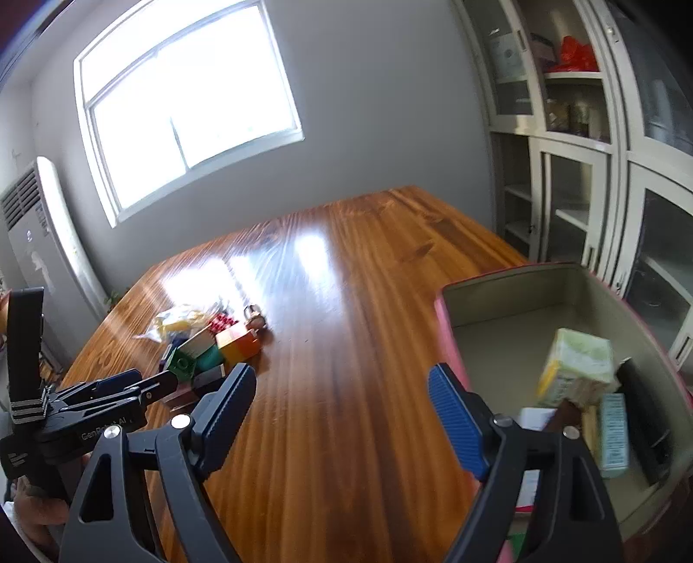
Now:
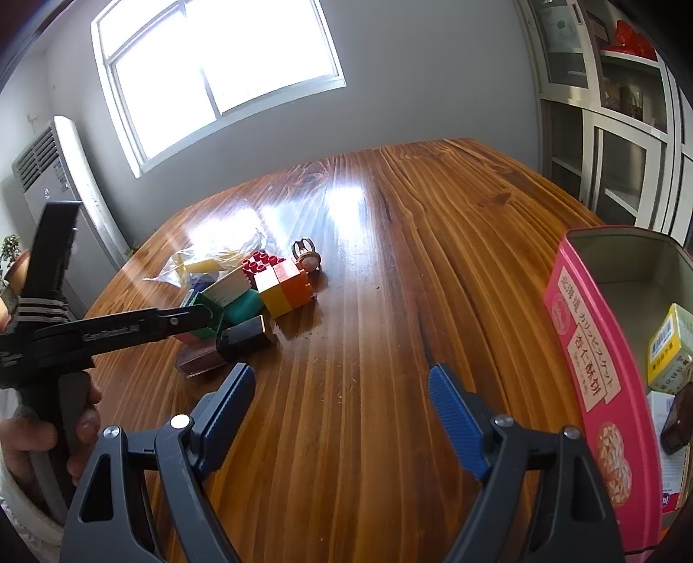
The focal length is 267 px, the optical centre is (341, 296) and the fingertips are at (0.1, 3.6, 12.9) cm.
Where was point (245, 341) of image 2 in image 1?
[212, 383]
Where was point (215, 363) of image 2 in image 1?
[192, 400]
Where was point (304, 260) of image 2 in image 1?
[253, 321]
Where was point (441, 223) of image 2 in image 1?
[364, 281]
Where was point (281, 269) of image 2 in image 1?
[235, 329]
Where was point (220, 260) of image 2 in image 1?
[190, 321]
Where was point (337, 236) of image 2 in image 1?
[282, 297]
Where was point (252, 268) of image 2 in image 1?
[215, 328]
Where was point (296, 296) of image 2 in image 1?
[246, 349]
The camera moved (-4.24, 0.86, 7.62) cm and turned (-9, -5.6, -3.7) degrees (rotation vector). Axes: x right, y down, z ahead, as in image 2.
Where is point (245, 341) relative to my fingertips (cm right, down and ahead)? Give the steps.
Same point in image 1: (212, 383)
Lens distortion: too large to triangulate
Depth by eye ≈ 19.2 cm
Right of the camera ≈ -7.3 cm
Down from the camera ≈ 3.5 cm
From the fingertips = (right, down, depth) − fingertips = (-7.3, 3.5, 19.2) − (0.1, 3.6, 12.9) = (-7.4, -0.1, 6.3) cm
If I closed now, would that point be between the fingertips? no
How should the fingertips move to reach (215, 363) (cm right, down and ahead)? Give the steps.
Same point in image 1: (192, 400)
Lens distortion: too large to triangulate
Depth by eye ≈ 19.5 cm
Right of the camera ≈ -10.2 cm
Down from the camera ≈ 5.5 cm
From the fingertips = (right, down, depth) − fingertips = (-10.2, 5.5, 19.5) − (0.1, 3.6, 12.9) = (-10.3, 1.9, 6.6) cm
If I closed now, would that point be between the fingertips? no
